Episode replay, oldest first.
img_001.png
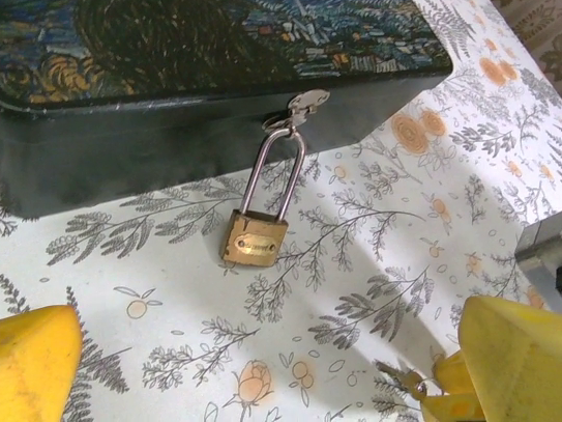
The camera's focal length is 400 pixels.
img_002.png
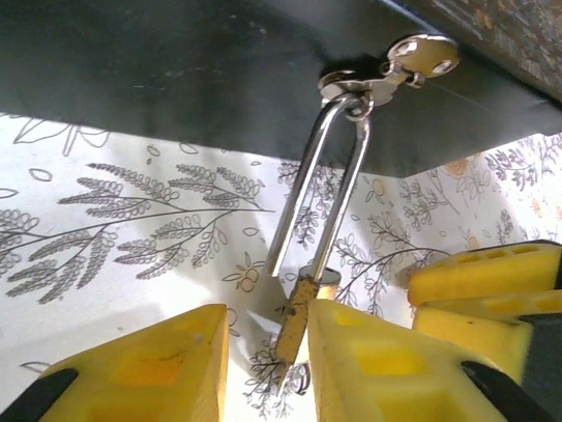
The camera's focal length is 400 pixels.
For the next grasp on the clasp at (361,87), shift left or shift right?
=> right
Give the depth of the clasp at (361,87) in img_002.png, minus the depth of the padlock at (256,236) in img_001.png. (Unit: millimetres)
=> -98mm
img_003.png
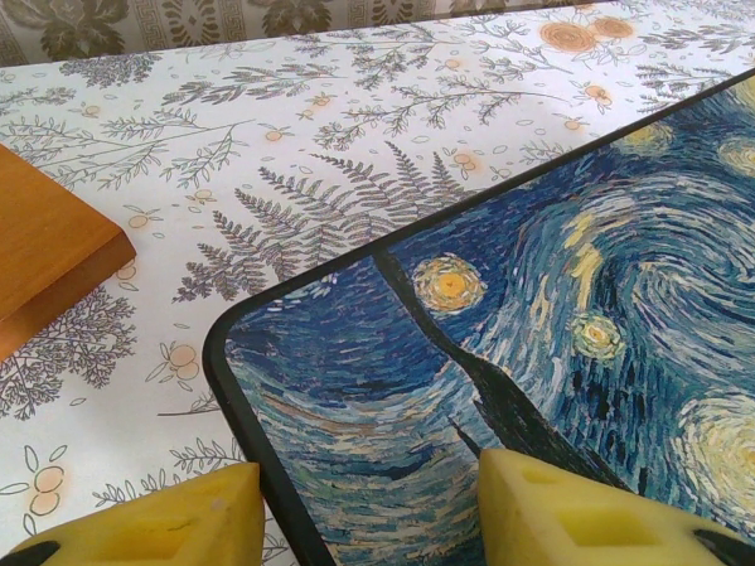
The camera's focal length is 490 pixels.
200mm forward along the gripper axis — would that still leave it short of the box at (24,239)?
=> no
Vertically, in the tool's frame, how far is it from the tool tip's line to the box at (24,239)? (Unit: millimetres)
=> 6mm up
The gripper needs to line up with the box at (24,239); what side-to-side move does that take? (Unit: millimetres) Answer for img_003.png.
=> 146mm left
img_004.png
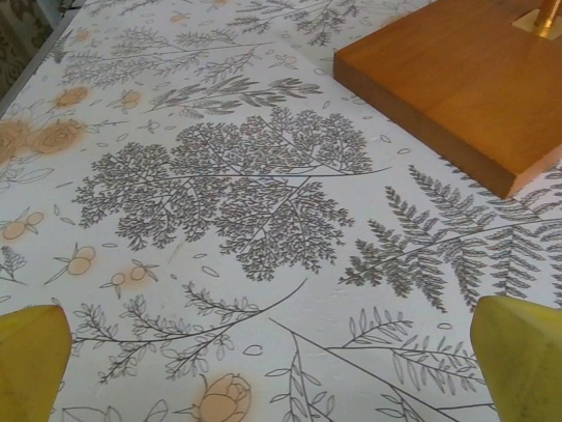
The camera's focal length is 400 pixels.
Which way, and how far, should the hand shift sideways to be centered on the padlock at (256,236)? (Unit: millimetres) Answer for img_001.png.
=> 5mm left
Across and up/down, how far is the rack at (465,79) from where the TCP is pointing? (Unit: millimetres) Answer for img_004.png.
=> 104mm right, 25mm up
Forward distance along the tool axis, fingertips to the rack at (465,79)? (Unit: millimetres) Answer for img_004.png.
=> 140mm
